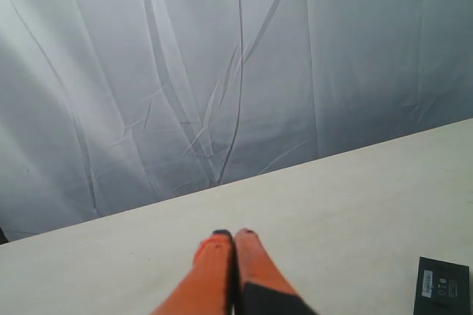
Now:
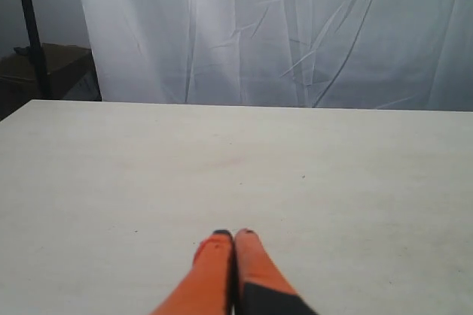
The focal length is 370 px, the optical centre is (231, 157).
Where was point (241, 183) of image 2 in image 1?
hidden
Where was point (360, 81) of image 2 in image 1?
[255, 141]
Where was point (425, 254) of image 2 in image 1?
out of view
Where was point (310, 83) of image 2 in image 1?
[212, 154]
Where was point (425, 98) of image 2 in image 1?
[314, 140]
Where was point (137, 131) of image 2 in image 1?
[48, 273]
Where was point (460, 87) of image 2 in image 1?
[339, 124]
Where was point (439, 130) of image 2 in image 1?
[331, 180]
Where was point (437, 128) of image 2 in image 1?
[329, 178]
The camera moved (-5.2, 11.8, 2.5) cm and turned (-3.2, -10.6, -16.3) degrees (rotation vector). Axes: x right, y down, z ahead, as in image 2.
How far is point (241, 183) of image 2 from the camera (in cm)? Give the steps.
In image 1: hidden, so can't triangulate
Depth ≈ 47.8 cm
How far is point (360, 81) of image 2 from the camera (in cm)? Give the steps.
In image 1: (255, 141)
Lens distortion: small
With the camera's turn undone = (255, 141) rotated by (3.2, 10.6, 16.3) degrees = (331, 137)
Disparity in y = 137 - 81 = 56 px
Pixels from centre = 137 - 157 = -20 px
Depth = (focal length * move down - pixels from centre * move ahead) / disparity = (370 * 11.8 - (-20) * 2.5) / 56 = (4366 - (-50)) / 56 = 4416 / 56 = 78.9 cm
